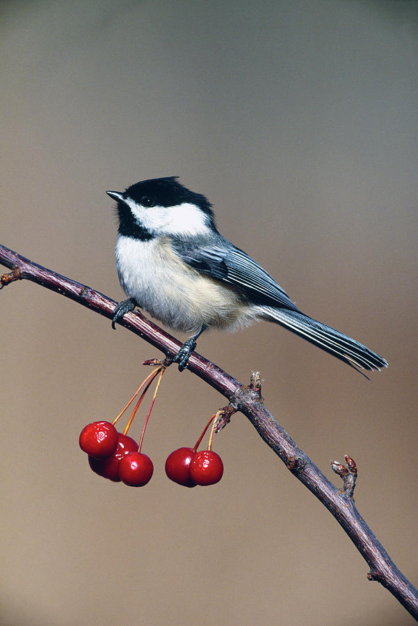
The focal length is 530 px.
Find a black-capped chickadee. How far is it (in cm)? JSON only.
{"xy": [202, 274], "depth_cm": 19.5}
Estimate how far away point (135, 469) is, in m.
0.146
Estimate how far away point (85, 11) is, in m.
0.213
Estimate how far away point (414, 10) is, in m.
0.204
